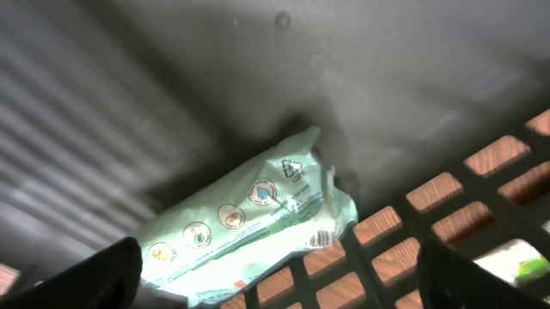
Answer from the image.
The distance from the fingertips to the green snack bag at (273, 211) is 3cm.
